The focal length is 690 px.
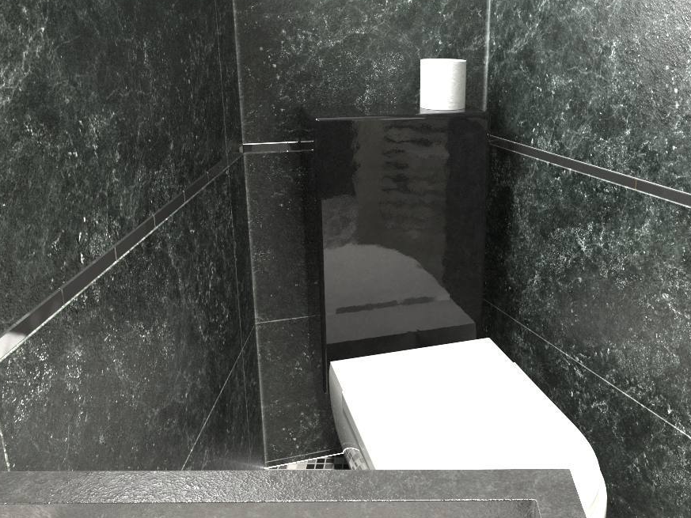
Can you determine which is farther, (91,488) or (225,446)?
(225,446)

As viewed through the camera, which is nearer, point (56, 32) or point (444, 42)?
point (56, 32)

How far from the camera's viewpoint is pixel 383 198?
1872mm

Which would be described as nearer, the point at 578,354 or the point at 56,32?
the point at 56,32

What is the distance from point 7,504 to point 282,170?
4.90ft

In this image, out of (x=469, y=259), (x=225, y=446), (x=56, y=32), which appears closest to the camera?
(x=56, y=32)

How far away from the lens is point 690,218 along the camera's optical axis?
55.5 inches

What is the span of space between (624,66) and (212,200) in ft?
3.34

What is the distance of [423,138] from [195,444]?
939 millimetres

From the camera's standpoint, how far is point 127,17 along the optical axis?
1.19 metres

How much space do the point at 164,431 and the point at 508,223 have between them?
117 centimetres

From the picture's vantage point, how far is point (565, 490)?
23.0 inches

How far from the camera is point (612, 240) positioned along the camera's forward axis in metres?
1.65

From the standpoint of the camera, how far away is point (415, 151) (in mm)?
1848

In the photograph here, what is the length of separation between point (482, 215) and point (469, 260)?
0.14 m

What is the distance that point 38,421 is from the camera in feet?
3.11

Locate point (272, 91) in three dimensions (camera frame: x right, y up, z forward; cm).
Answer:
(-20, 47, 195)

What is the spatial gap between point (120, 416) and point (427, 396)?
0.76m

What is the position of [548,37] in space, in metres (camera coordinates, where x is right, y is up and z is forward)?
(0.54, 0.59, 1.77)

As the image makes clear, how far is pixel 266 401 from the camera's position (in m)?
2.27

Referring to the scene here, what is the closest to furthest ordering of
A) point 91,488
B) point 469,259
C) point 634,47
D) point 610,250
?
point 91,488
point 634,47
point 610,250
point 469,259

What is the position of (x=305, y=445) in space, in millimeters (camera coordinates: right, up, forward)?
(-128, -620, 2359)

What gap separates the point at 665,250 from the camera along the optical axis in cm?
149
